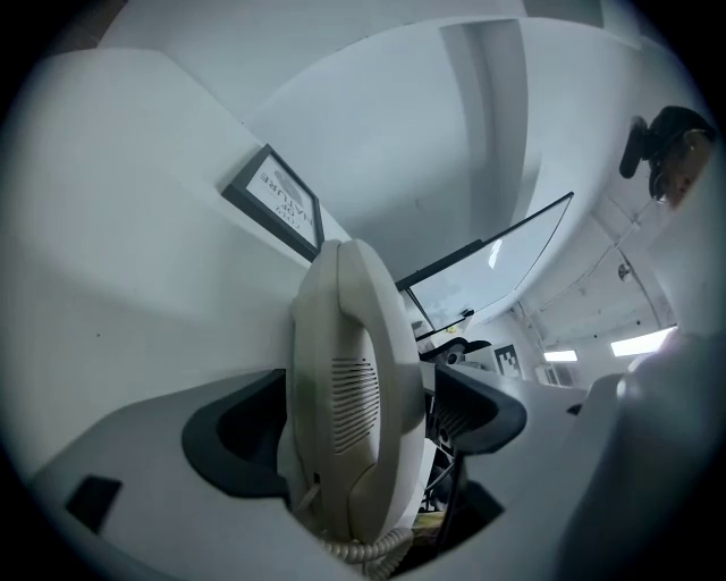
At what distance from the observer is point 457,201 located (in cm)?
68.9

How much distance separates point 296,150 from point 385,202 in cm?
36.8

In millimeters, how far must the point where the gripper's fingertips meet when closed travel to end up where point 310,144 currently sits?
555

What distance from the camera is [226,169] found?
140mm

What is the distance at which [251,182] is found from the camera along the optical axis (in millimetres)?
155

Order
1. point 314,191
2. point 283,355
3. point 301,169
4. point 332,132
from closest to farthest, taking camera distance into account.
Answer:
point 283,355, point 332,132, point 301,169, point 314,191

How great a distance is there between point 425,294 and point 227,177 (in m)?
0.739

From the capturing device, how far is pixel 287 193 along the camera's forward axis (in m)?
0.232

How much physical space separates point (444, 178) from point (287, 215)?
2.168ft

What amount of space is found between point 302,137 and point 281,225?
1.298 feet

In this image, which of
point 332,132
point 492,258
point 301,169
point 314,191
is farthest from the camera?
point 492,258

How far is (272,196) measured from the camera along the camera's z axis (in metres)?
0.189

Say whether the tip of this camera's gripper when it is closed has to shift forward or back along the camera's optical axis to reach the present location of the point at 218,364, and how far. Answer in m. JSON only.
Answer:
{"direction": "back", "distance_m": 0.034}

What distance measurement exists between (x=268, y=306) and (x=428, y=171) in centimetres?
69.1

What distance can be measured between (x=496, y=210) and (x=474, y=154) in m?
0.370

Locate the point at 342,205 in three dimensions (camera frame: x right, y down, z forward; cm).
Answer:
(-7.7, -30.0, 60.1)

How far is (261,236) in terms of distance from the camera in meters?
0.157

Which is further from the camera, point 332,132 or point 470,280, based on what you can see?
point 470,280

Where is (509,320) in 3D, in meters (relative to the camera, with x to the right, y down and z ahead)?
(3.403, 0.792, 3.218)

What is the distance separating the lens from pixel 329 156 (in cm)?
43.8

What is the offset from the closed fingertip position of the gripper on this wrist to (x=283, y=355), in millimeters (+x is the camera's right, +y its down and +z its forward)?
(-70, 1, 12)

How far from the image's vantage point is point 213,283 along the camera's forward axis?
0.094 metres

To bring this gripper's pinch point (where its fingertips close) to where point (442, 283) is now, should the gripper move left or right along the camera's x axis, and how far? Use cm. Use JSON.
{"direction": "right", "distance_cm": 32.6}

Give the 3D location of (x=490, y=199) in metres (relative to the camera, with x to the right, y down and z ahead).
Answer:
(0.654, -0.447, 0.703)

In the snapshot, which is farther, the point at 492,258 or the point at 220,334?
the point at 492,258

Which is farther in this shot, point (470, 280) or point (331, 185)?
point (470, 280)

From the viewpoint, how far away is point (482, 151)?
1.601ft
